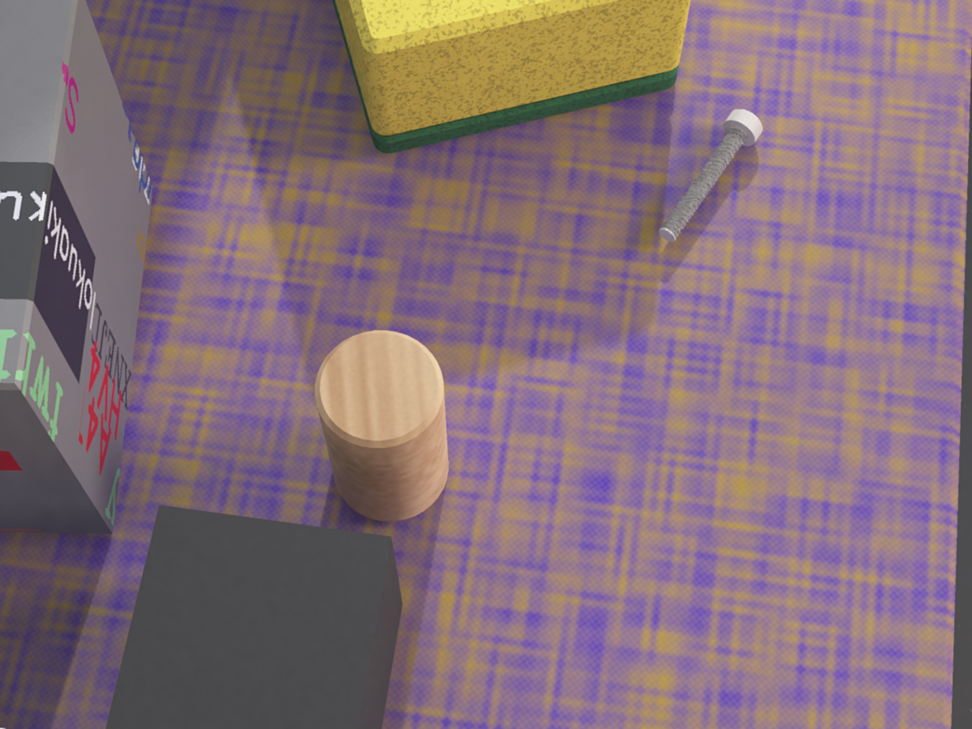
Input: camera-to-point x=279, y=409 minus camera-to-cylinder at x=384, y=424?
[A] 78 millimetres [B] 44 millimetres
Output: [B] 44 millimetres
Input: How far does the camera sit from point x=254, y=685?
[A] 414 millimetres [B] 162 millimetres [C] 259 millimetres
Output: [C] 259 millimetres
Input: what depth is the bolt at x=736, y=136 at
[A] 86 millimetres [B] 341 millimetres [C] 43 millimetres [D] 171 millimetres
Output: [B] 341 millimetres
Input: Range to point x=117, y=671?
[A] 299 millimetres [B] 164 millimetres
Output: [A] 299 millimetres
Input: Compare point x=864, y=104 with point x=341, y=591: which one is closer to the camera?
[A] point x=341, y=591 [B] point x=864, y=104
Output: [A] point x=341, y=591
